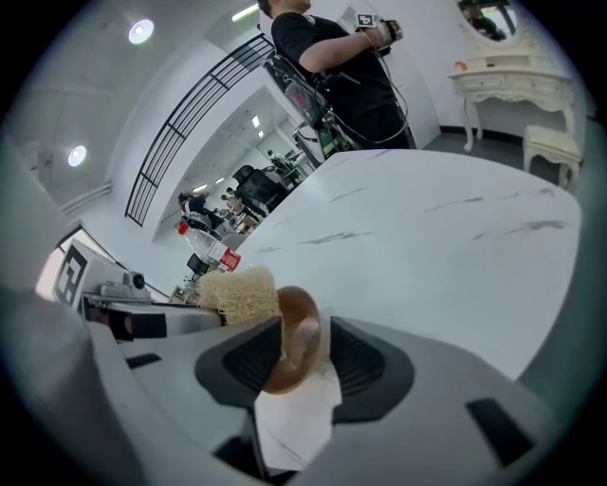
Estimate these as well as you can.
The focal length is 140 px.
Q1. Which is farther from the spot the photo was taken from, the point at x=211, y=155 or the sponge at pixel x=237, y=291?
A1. point at x=211, y=155

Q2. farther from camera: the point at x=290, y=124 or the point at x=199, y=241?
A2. point at x=290, y=124

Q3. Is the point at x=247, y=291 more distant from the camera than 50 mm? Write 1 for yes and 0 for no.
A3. 1

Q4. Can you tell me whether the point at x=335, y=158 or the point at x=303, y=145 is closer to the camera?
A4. point at x=335, y=158

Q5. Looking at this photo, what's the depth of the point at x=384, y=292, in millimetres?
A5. 138

